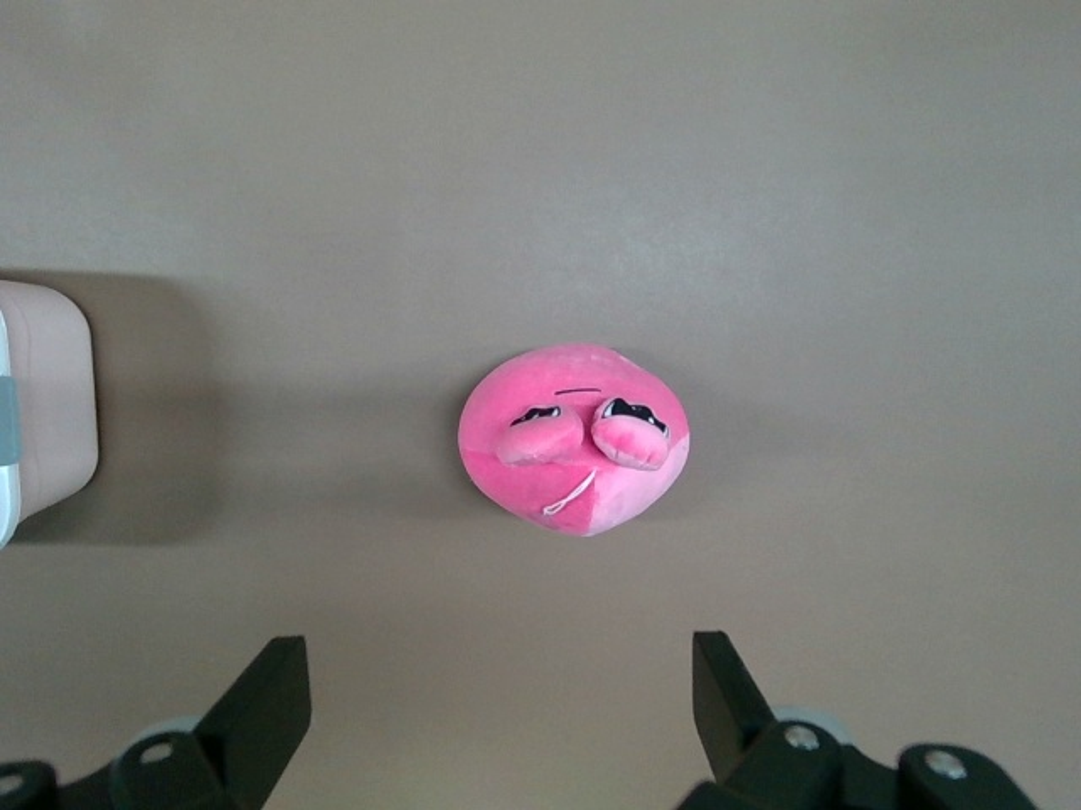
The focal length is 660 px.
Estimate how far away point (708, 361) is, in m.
0.603
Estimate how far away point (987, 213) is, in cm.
58.2
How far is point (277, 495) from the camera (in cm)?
62.3
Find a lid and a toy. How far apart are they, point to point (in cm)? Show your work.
Lid: pixel (9, 404), depth ~ 45.5 cm
Toy: pixel (571, 434), depth ~ 42.7 cm
Gap in the image plane ~ 39.4 cm
Depth gap = 45.5 - 42.7 = 2.8 cm
Total distance = sqrt(gap in the image plane**2 + depth gap**2) = sqrt(39.4**2 + 2.8**2) = 39.5 cm
